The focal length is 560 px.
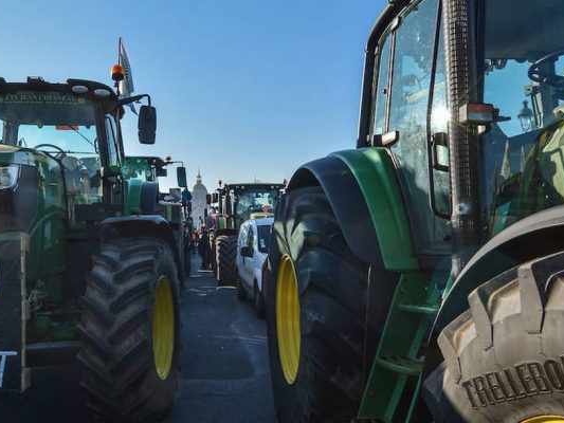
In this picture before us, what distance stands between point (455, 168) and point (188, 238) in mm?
14851

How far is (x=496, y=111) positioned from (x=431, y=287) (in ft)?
2.62

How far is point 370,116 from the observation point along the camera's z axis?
133 inches

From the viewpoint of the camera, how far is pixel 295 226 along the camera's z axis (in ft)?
10.2

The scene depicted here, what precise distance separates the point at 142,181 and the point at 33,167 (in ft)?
8.55

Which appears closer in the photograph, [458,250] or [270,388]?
[458,250]

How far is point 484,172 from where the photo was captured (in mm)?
2171

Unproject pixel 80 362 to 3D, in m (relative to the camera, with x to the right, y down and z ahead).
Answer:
(-1.17, 0.88, 3.24)

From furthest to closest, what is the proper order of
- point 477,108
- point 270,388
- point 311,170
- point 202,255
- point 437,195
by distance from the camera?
point 202,255 → point 270,388 → point 311,170 → point 437,195 → point 477,108

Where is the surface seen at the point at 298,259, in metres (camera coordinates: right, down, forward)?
(0.09, 0.25, 2.92)

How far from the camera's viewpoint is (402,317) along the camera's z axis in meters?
2.45

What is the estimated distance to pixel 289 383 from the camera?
318 centimetres

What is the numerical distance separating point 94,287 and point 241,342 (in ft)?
10.2

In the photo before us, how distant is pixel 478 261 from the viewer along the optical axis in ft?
5.53

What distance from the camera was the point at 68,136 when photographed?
496 cm

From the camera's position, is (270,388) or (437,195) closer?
(437,195)

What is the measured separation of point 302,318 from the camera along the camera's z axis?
2.74 metres

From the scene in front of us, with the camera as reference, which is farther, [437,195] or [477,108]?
[437,195]

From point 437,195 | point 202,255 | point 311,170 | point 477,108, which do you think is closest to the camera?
point 477,108

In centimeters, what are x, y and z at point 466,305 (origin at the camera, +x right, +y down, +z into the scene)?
(58, 29, 178)

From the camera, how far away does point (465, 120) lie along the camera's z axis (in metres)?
2.05

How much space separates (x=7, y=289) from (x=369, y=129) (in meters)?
2.21

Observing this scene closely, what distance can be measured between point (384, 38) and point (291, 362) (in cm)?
198
